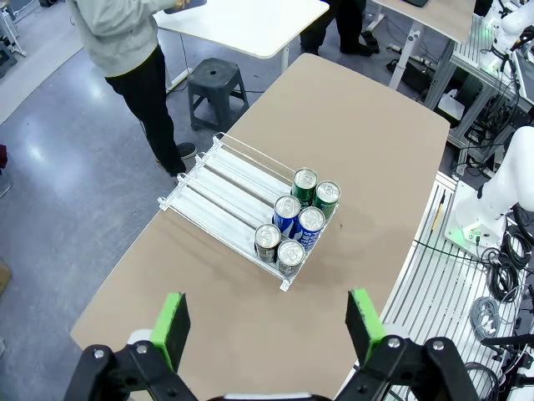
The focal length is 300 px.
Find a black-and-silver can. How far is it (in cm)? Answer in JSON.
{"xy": [268, 238], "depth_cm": 58.1}
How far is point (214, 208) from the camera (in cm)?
73.7
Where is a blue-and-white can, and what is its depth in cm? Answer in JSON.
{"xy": [286, 205], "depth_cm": 59.5}
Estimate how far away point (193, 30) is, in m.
1.110
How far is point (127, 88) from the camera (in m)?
1.070
